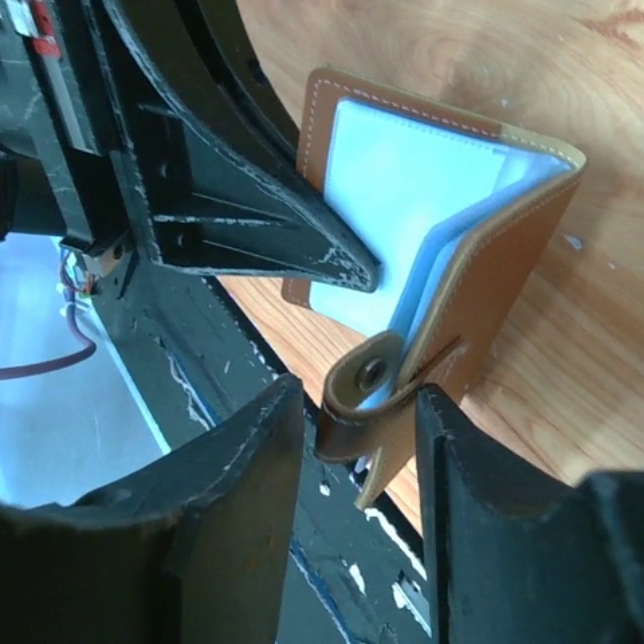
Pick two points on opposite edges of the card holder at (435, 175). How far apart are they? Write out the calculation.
Real size ≈ 10.3 cm
Edges: (338, 461), (451, 108)
Size in pixels = √((451 - 338)² + (461 - 108)²) = 371 px
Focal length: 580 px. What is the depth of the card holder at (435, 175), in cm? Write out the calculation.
Distance = focal length · real size / size in pixels = 580 · 10.3 / 371 = 16.1 cm
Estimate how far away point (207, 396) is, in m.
0.365
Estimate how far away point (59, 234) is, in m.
0.453
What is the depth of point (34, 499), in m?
0.614
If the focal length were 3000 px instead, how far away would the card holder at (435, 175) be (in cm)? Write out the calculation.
Distance = focal length · real size / size in pixels = 3000 · 10.3 / 371 = 83.3 cm
